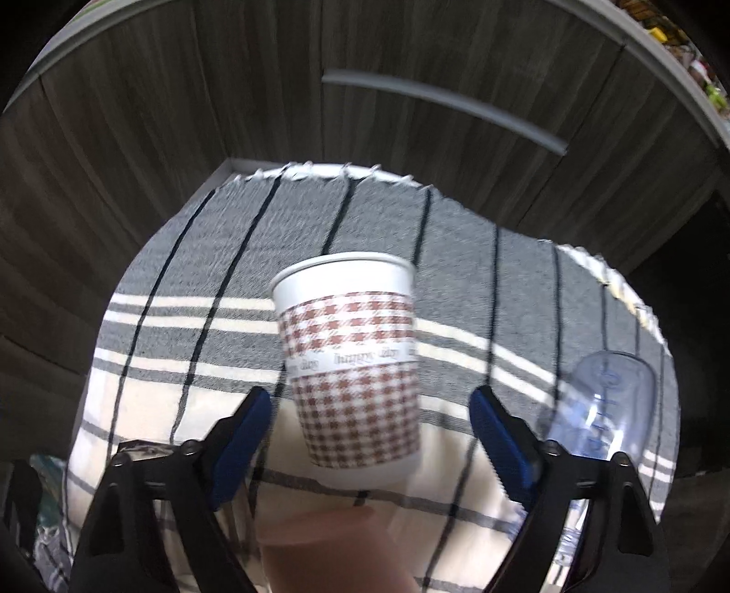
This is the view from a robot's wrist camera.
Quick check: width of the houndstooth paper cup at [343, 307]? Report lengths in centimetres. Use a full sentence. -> The houndstooth paper cup at [343, 307] has a width of 5.4 centimetres.
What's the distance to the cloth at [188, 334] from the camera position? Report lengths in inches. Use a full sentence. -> From the viewpoint of this photo, the cloth at [188, 334] is 6.3 inches away.
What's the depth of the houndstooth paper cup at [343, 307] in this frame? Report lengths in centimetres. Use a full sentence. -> Seen from the camera, the houndstooth paper cup at [343, 307] lies at a depth of 10.6 centimetres.
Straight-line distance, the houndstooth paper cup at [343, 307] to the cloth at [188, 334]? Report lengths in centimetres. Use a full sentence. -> The real-world distance between the houndstooth paper cup at [343, 307] and the cloth at [188, 334] is approximately 12.4 centimetres.
